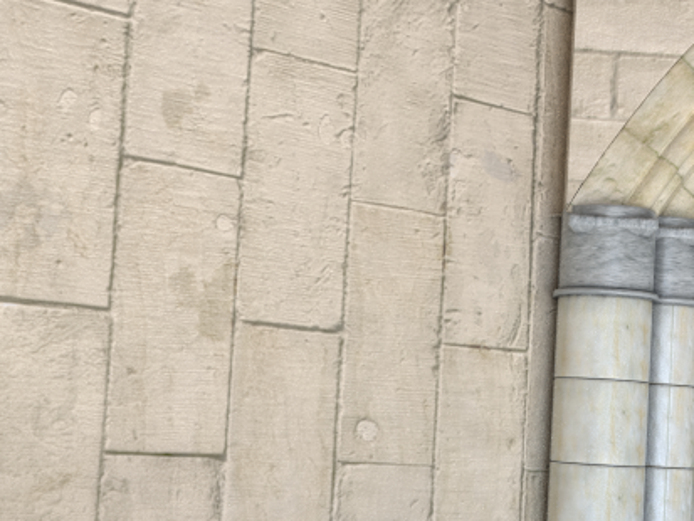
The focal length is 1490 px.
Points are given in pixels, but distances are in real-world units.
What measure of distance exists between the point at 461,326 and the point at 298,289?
0.55 metres

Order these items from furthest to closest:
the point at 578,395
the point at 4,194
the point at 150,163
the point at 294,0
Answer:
the point at 578,395 > the point at 294,0 > the point at 150,163 > the point at 4,194

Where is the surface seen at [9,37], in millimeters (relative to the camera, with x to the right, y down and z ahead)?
(-734, -485, 3297)

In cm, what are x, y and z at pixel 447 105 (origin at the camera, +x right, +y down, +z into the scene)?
(28, -42, 405)

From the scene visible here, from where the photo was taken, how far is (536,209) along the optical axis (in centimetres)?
424

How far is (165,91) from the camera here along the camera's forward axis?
352cm

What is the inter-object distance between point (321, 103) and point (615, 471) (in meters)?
1.26

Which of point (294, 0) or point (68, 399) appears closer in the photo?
point (68, 399)

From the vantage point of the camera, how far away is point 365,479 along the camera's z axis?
3.83 metres

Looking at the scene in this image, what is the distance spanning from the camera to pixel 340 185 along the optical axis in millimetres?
3821

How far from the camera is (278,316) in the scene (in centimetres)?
369

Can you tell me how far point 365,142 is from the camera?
3877 millimetres

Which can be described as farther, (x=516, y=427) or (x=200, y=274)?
(x=516, y=427)

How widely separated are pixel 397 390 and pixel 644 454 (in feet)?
2.39

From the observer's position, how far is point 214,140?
3600 millimetres

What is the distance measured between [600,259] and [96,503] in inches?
60.0

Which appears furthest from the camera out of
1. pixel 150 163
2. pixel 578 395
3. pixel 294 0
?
pixel 578 395

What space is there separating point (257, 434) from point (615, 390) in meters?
1.02

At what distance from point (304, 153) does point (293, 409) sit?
2.10 feet

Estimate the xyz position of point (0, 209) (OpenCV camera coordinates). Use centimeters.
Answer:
(-75, -11, 327)

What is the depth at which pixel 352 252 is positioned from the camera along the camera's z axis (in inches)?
151

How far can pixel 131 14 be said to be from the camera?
3481 millimetres

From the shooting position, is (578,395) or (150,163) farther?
(578,395)
